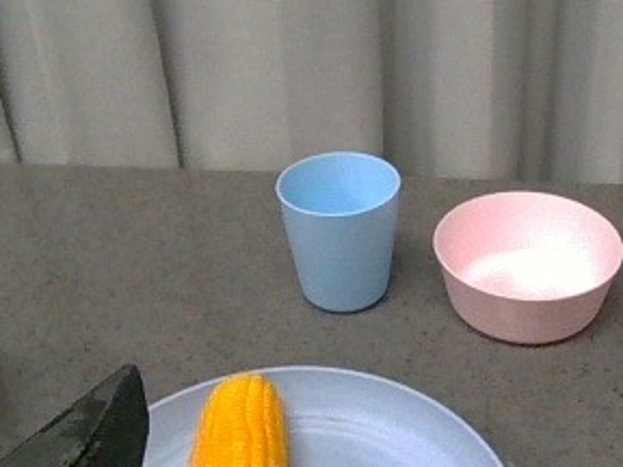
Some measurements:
Is it point column 500, row 301 or point column 74, row 143 that's farther from the camera? Use a full sentence. Answer: Of the two, point column 500, row 301 and point column 74, row 143, the farther is point column 74, row 143.
How much is the distance from point column 120, row 16 to point column 316, row 459? Use a full sentence. Answer: The segment joining point column 120, row 16 and point column 316, row 459 has a length of 39.1 centimeters.
how far is point column 336, row 295 from point column 74, row 143 in real life
Use a full sentence. Answer: In the real scene, point column 74, row 143 and point column 336, row 295 are separated by 31.5 centimeters, point to point.
